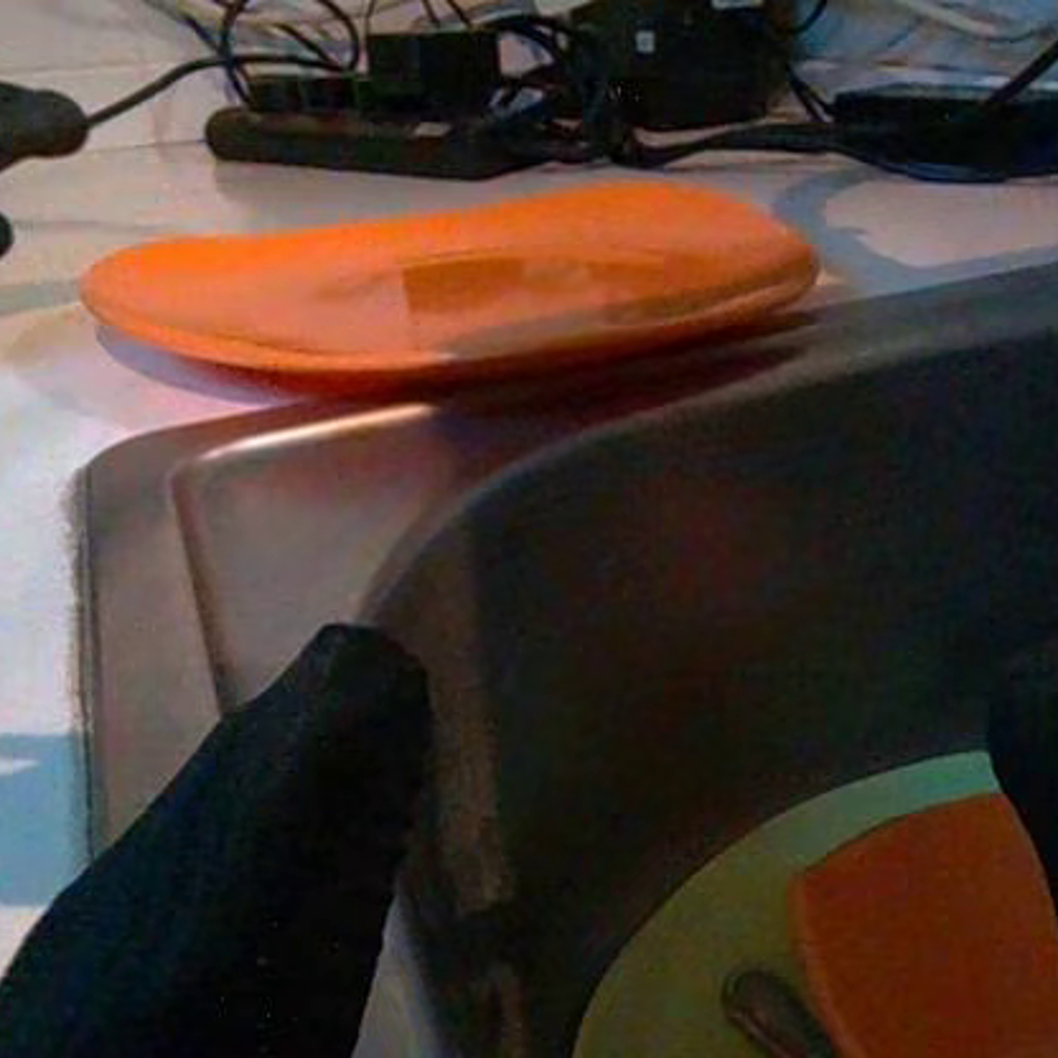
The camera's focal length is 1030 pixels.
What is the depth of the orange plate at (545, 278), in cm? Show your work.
Actual size: about 21.9 cm
Opposite edges: (122, 332), (806, 245)
Size in pixels = sqrt((806 - 122)^2 + (332 - 245)^2) = 690 px
Depth = focal length * actual size / size in pixels = 1030 * 21.9 / 690 = 32.7 cm
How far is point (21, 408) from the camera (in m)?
0.302
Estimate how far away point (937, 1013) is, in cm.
26.4
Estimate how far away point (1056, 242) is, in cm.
38.0
